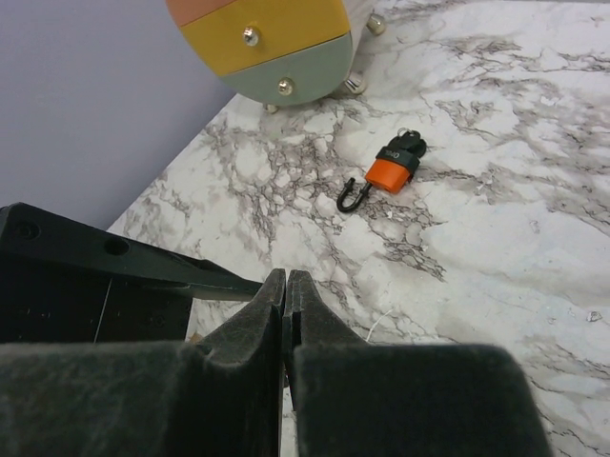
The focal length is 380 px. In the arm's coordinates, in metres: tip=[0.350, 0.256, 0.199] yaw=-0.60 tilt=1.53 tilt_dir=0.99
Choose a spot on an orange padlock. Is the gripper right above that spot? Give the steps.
Orange padlock: at (392, 173)
Where the gripper would land: (423, 384)
Error right in the picture ≈ 0.014 m (as if seen from straight overhead; perspective puts the point's pixel left of the landing spot)
Error up in the picture ≈ 0.195 m
Picture right, in the arm's axes = (cos(yaw), sin(yaw)) = (cos(-0.60), sin(-0.60)) = (0.825, -0.565)
Picture up, in the arm's axes = (-sin(yaw), cos(yaw)) = (0.565, 0.825)
Move = error right × picture right + error up × picture up = 0.014 × (0.825, -0.565) + 0.195 × (0.565, 0.825) = (0.122, 0.153) m
Target = tip + move = (0.350, 0.256) + (0.122, 0.153) = (0.472, 0.409) m
Length of the move = √(0.122² + 0.153²) = 0.196 m
Lined up (within 0.02 m)? 0.196 ≥ 0.02, so no
